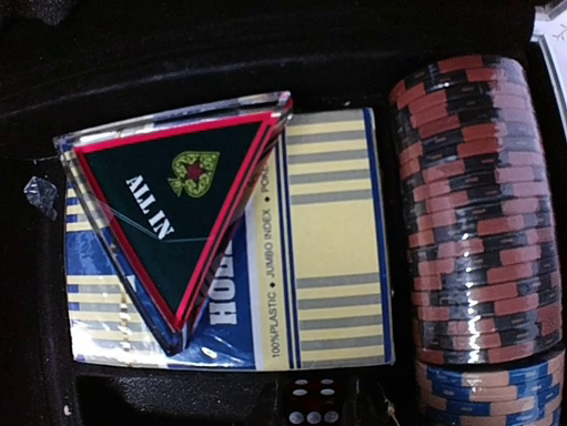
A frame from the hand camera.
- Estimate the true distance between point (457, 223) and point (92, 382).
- roughly 11.5 cm
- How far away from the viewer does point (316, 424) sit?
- 7.2 cm or so.
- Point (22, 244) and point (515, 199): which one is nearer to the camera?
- Point (515, 199) sits closer.
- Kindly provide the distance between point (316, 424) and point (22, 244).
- The distance is about 11.9 cm.
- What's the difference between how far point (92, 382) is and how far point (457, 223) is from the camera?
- I'd say 3.0 cm.
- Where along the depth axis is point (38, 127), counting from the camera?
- Looks like 10.1 cm.
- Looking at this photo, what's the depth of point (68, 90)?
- 9.0 cm or so.
